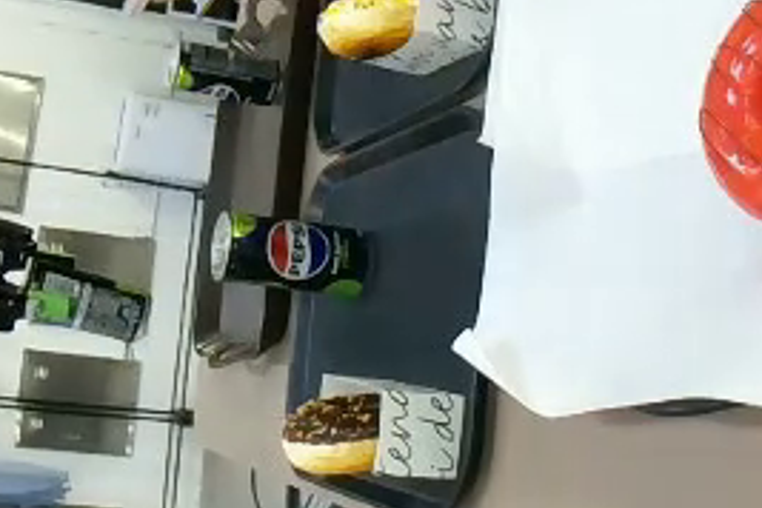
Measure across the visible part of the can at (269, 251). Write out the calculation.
True size ≈ 11.9 cm
Opposite edges: (211, 244), (367, 263)
Size in the image = √((367 − 211)² + (263 − 244)²) = 157 px
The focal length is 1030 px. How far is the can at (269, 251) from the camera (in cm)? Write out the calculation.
Distance = focal length × true size / size in the image = 1030 × 11.9 / 157 = 78.1 cm
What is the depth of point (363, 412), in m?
0.637
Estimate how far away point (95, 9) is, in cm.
361.4
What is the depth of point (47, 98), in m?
3.542
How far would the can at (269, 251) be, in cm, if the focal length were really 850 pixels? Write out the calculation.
Distance = focal length × true size / size in the image = 850 × 11.9 / 157 = 64.4 cm
